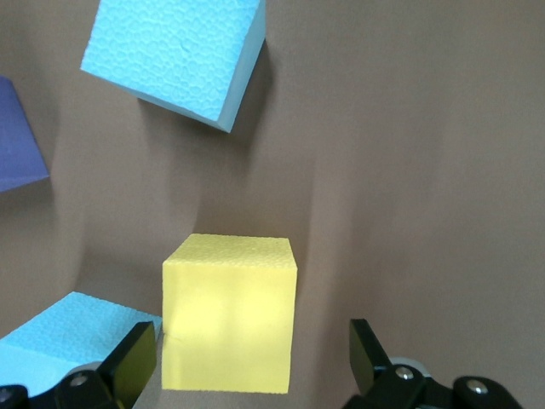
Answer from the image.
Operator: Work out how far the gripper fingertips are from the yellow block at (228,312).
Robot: 2.5 cm
